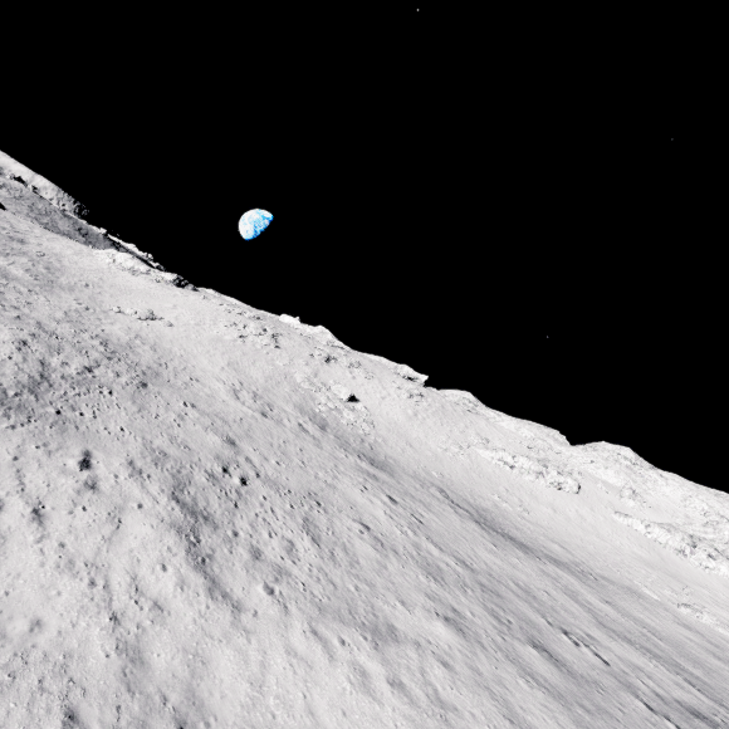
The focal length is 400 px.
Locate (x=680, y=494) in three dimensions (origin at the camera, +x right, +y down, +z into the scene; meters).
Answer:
(42.57, 17.69, 52.85)

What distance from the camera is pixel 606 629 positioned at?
19.8m

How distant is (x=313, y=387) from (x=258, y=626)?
31587 mm

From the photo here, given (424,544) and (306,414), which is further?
(306,414)

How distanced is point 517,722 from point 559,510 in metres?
34.5

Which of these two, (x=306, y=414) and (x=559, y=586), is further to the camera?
(x=306, y=414)

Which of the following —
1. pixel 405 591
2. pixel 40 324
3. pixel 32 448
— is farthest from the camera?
pixel 40 324

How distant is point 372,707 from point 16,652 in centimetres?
776

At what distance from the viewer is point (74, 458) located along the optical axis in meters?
14.0

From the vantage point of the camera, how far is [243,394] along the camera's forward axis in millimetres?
32589

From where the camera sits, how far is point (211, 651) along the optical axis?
9444 mm

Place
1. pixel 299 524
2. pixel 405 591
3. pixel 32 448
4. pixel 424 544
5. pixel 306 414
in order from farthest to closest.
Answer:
pixel 306 414
pixel 424 544
pixel 299 524
pixel 405 591
pixel 32 448

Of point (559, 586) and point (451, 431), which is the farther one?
point (451, 431)

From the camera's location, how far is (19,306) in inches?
1066

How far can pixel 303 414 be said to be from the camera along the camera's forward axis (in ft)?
116

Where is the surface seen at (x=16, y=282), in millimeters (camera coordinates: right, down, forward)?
(-27821, -6462, 32938)

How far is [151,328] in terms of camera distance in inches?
1524

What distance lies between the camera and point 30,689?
709 centimetres

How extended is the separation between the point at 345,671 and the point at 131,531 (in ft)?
24.2

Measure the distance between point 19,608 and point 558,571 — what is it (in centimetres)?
2894

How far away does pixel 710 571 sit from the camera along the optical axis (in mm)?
37939

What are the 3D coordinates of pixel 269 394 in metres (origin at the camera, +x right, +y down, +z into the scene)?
(-8.51, 2.79, 36.19)

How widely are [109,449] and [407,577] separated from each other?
42.0 ft
